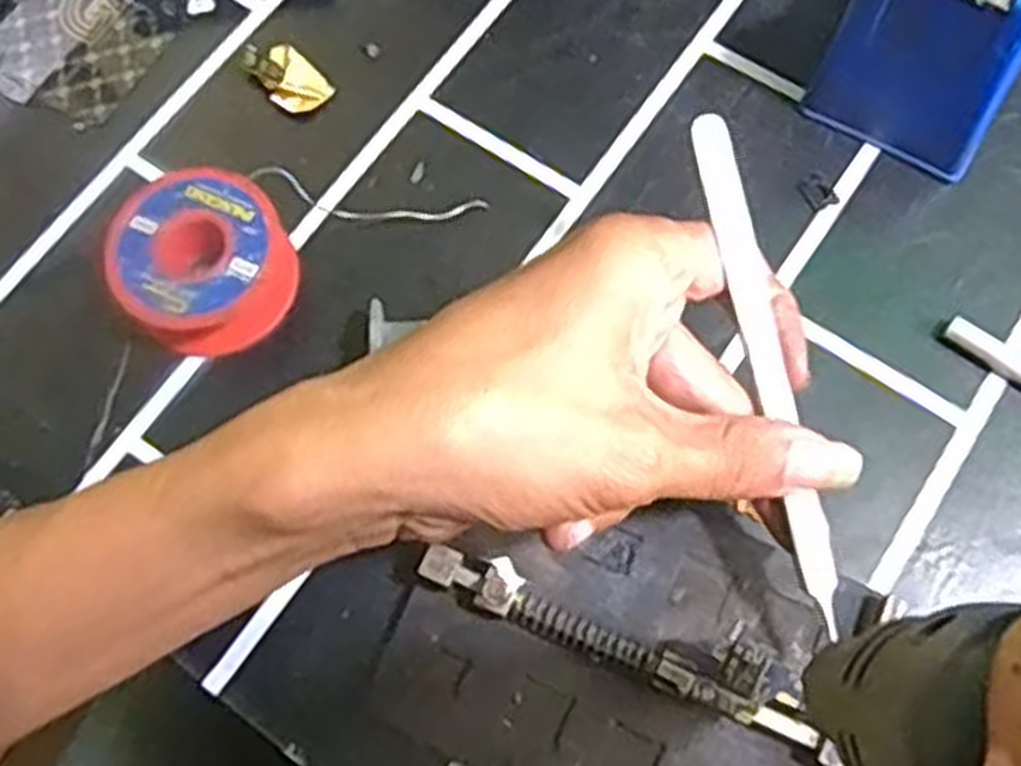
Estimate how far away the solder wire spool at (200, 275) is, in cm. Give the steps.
Opposite edges: (100, 262), (300, 262)
True size ≈ 6.4 cm
Size in pixels = 300 - 100 = 200 px
Focal length ≈ 1070 px
Distance = focal length * true size / size in pixels = 1070 * 6.4 / 200 = 34.2 cm
